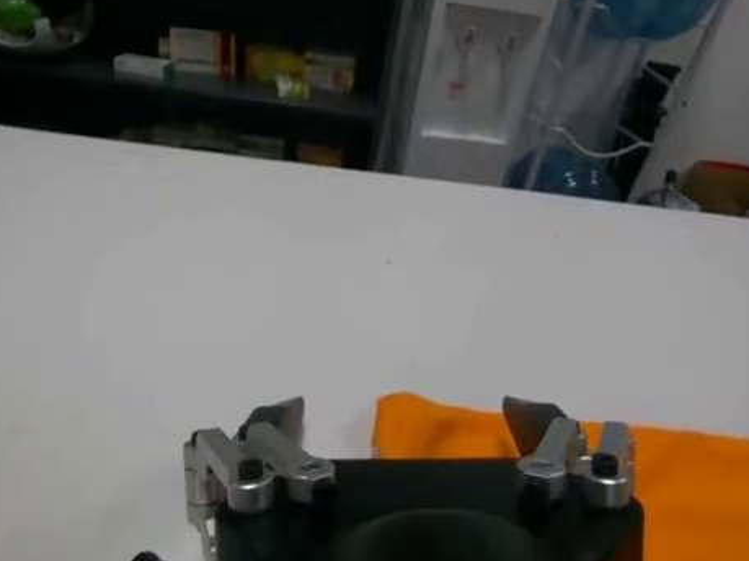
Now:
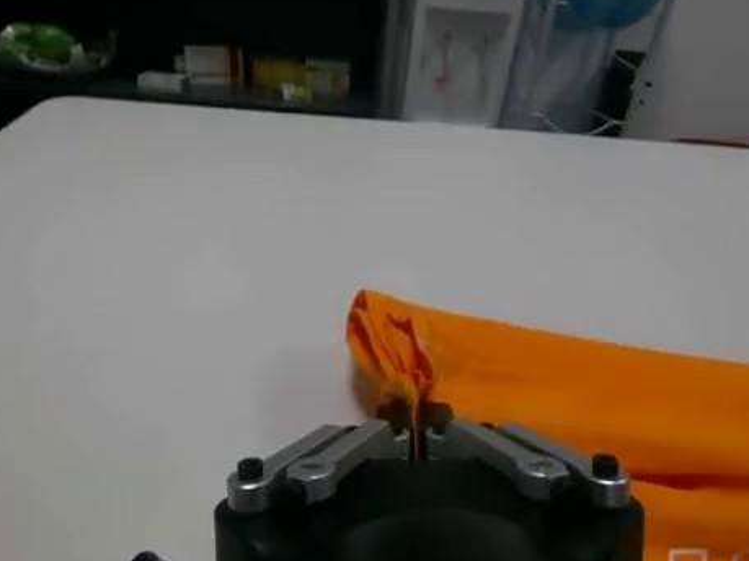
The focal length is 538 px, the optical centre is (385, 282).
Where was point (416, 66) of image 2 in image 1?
[431, 68]
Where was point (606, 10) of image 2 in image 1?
[649, 19]
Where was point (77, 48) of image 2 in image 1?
[43, 22]
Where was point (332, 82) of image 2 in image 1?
[333, 78]
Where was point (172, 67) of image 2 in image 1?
[155, 51]
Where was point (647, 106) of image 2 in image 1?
[678, 126]
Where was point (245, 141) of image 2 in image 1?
[200, 210]
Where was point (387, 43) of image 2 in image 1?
[399, 39]
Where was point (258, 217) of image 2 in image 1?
[196, 386]
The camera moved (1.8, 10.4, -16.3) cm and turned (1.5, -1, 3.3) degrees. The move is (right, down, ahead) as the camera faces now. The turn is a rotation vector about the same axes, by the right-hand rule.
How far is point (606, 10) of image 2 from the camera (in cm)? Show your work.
Same point in image 1: (649, 19)
Lens distortion: small
Without the rotation = (649, 19) rotated by (-1.5, 1, -3.3) degrees = (642, 19)
Parallax in x = 642 - 606 = 36 px
Pixels from centre = 642 - 385 = 257 px
Depth = (focal length × move right - pixels from centre × move ahead) / parallax = (538 × 1.8 - 257 × (-16.3)) / 36 = (968.4 - (-4189.1)) / 36 = 5157.5 / 36 = 143.3 cm
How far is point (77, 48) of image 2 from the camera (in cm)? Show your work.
Same point in image 1: (43, 22)
Lens distortion: small
Without the rotation = (43, 22) rotated by (-1.5, 1, -3.3) degrees = (46, 61)
Parallax in x = 46 - 77 = -31 px
Pixels from centre = 46 - 385 = -339 px
Depth = (focal length × move right - pixels from centre × move ahead) / parallax = (538 × 1.8 - (-339) × (-16.3)) / (-31) = (968.4 - 5525.7) / (-31) = -4557.3 / (-31) = 147.0 cm
